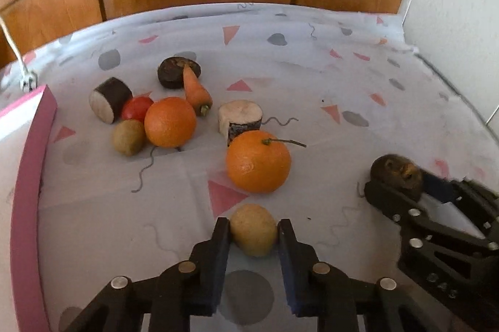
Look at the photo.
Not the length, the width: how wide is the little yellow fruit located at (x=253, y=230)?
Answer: roughly 2.9 centimetres
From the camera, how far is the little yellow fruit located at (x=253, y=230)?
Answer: I'd say 10.9 centimetres.
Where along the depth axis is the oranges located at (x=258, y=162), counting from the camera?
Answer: Estimated at 12.6 centimetres.
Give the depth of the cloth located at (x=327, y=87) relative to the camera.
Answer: It's roughly 23.6 centimetres from the lens.
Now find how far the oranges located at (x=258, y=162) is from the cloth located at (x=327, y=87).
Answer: They're about 16.3 centimetres apart.
